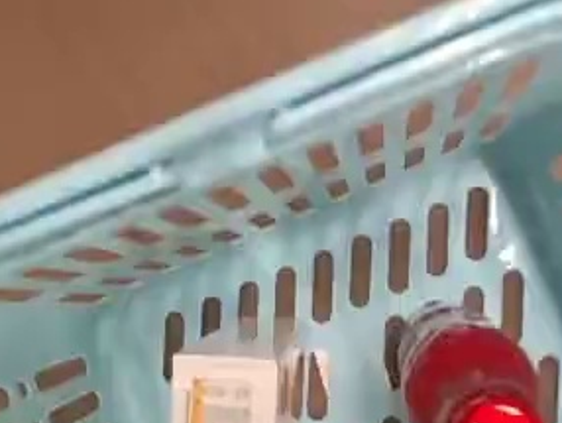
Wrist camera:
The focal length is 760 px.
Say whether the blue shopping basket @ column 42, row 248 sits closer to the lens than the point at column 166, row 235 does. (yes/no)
yes
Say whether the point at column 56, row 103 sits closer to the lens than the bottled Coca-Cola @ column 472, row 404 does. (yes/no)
no
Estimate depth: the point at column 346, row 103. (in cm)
About 23.3 centimetres from the camera.
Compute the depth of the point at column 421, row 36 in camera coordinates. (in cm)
Depth: 22.8 centimetres.
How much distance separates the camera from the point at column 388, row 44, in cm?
About 22.9 centimetres.
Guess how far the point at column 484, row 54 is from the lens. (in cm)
Close to 23.5 centimetres.
